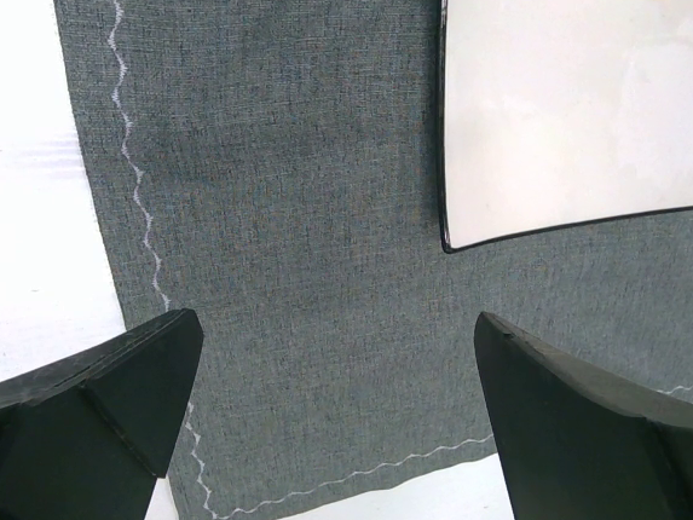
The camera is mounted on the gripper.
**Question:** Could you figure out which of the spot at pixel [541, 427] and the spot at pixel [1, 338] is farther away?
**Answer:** spot at pixel [1, 338]

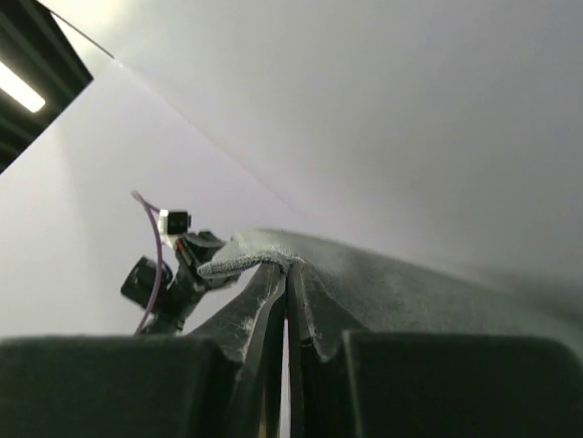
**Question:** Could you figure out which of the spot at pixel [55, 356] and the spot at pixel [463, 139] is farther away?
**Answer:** spot at pixel [463, 139]

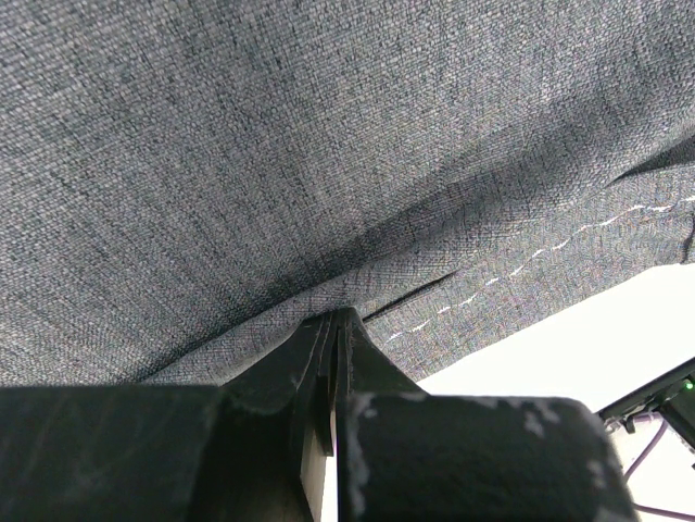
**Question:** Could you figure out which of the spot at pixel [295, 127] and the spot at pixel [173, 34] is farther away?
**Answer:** spot at pixel [295, 127]

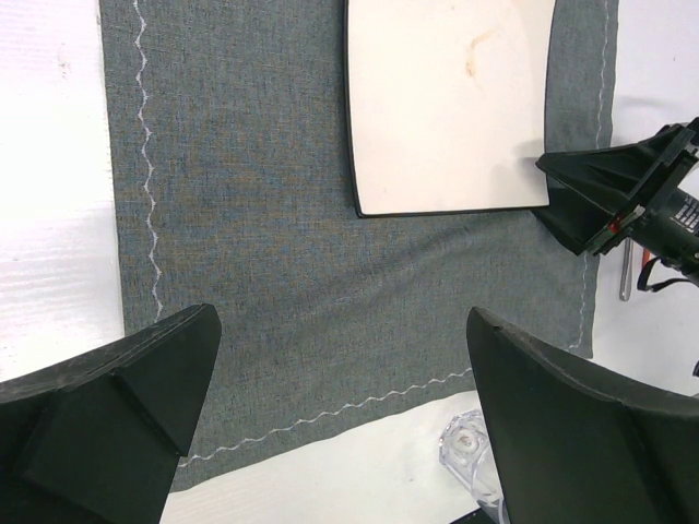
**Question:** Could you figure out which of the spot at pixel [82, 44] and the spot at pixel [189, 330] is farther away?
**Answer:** spot at pixel [82, 44]

